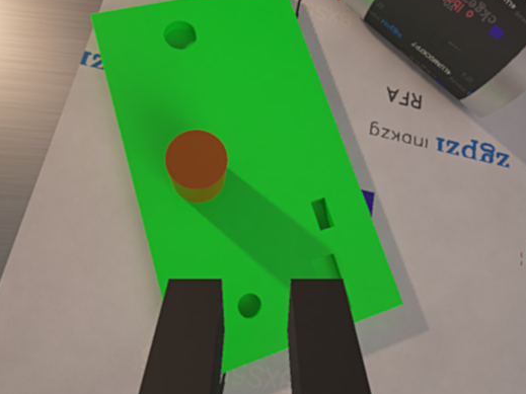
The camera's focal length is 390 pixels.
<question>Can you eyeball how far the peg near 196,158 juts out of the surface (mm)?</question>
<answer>31 mm.</answer>
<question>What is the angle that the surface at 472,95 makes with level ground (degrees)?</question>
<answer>85 degrees.</answer>
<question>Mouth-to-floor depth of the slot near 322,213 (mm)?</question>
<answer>8 mm.</answer>
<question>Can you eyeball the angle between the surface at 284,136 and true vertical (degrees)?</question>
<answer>90 degrees.</answer>
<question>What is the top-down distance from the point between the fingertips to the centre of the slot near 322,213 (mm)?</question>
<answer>57 mm.</answer>
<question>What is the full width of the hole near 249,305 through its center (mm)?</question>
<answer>11 mm.</answer>
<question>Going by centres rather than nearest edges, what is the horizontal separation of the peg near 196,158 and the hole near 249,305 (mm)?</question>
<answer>66 mm.</answer>
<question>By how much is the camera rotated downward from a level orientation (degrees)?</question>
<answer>76 degrees.</answer>
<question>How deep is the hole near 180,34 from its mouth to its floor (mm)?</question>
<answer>7 mm.</answer>
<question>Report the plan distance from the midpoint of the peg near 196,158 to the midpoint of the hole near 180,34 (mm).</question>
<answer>79 mm.</answer>
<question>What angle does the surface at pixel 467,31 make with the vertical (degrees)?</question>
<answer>44 degrees.</answer>
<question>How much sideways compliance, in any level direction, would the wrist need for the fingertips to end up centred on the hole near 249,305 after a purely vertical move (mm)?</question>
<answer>10 mm.</answer>
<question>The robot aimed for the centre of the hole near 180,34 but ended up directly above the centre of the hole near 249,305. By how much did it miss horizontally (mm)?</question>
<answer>144 mm.</answer>
